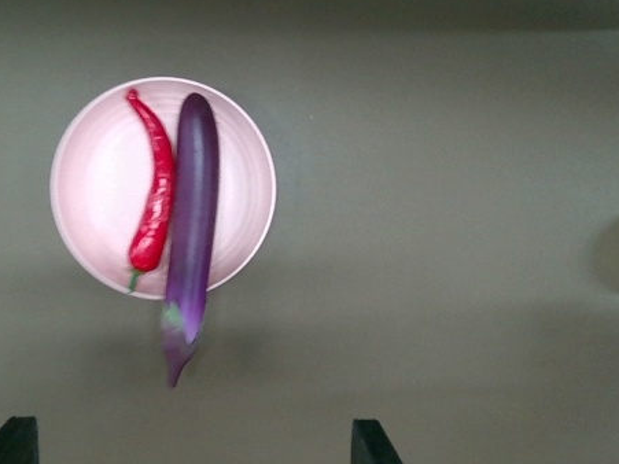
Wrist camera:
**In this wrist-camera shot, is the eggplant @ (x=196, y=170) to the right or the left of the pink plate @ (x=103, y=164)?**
Right.

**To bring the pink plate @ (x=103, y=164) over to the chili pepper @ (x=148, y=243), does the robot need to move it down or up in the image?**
Down.

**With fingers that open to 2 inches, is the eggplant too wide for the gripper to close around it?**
No.

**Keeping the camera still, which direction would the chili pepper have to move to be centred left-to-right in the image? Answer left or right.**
Right.

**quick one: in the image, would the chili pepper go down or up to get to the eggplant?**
Up.

